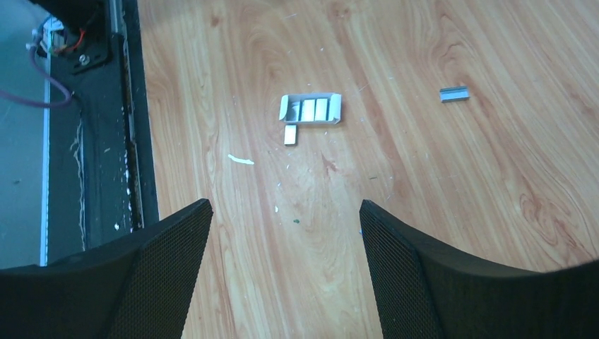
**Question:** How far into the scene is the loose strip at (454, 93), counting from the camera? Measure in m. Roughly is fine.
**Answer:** Around 0.31 m.

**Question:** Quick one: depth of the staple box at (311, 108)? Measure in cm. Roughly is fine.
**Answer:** Its depth is about 33 cm.

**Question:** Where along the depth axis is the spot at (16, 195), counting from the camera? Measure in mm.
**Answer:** Estimated at 404 mm.

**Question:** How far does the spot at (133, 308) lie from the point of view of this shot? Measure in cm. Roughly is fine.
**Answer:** Somewhere near 8 cm.

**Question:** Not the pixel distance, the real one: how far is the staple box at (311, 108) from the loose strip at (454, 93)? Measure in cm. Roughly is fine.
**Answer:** roughly 15 cm

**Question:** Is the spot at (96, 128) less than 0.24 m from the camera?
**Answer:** No

